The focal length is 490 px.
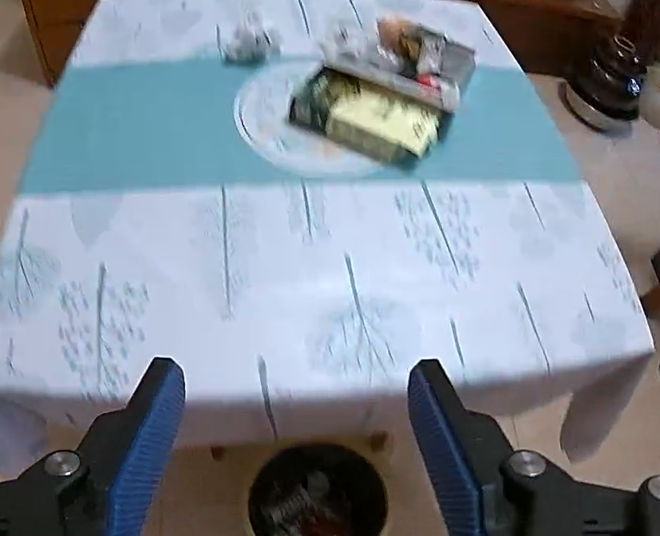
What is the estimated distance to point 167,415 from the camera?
0.342 ft

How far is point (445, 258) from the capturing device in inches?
18.55

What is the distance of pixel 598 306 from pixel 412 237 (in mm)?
218

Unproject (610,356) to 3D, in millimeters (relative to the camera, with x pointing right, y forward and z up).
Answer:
(286, 437, -92)

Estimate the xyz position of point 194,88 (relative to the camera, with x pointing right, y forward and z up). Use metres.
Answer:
(-0.166, 0.560, 0.221)

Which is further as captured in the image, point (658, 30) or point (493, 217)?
point (658, 30)

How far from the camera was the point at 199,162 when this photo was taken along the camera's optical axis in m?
0.50

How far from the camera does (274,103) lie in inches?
22.05

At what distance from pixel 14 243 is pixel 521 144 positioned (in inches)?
23.60

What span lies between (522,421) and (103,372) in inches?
37.82

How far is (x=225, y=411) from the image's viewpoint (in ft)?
1.24

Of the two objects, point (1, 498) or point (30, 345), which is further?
point (30, 345)

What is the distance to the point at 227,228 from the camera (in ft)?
1.49

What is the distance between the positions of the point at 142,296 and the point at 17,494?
36.2cm

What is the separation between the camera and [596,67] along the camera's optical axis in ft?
5.41

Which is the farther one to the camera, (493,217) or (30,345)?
(493,217)

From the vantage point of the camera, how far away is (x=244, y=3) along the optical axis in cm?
68.5
